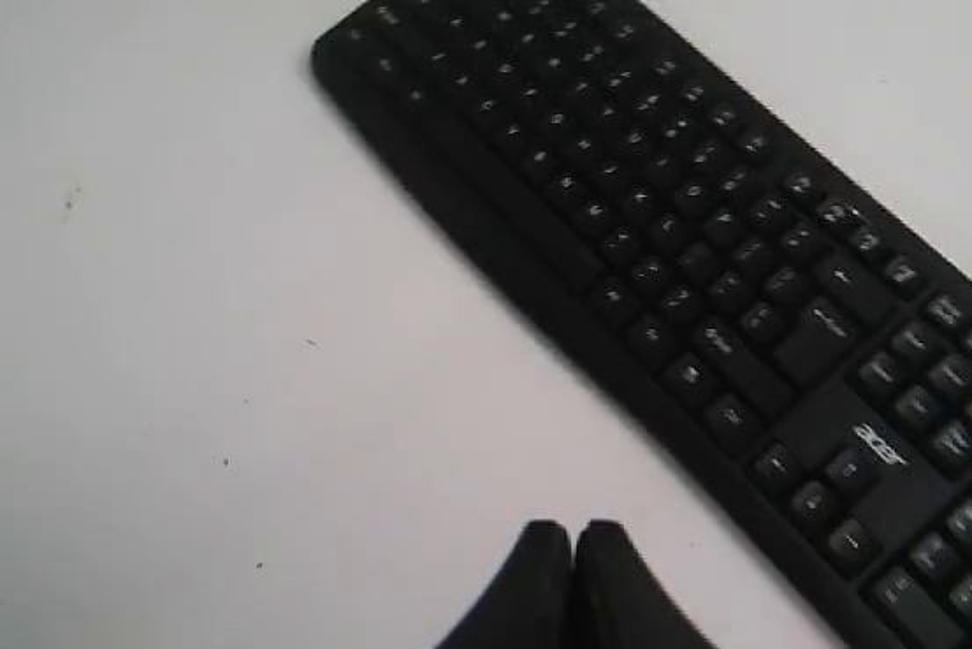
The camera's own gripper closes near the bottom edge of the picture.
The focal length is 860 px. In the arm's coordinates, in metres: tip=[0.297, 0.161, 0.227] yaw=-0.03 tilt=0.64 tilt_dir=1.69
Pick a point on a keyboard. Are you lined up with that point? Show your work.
Keyboard: pixel (923, 466)
Where the gripper would land if it went straight down: (613, 633)
Error right in the image ~ 0.123 m
Error up in the image ~ 0.067 m
Image right, in the arm's axes = (cos(yaw), sin(yaw)) = (cos(-0.03), sin(-0.03)) = (1.000, -0.030)
Image up, in the arm's axes = (-sin(yaw), cos(yaw)) = (0.030, 1.000)
Move = error right * image right + error up * image up = 0.123 * (1.000, -0.030) + 0.067 * (0.030, 1.000) = (0.125, 0.063) m
Goal = tip + move = (0.297, 0.161) + (0.125, 0.063) = (0.422, 0.224) m
Distance to move = sqrt(0.125**2 + 0.063**2) = 0.140 m
Lined up (within 0.02 m)? 0.140 >= 0.02, so no
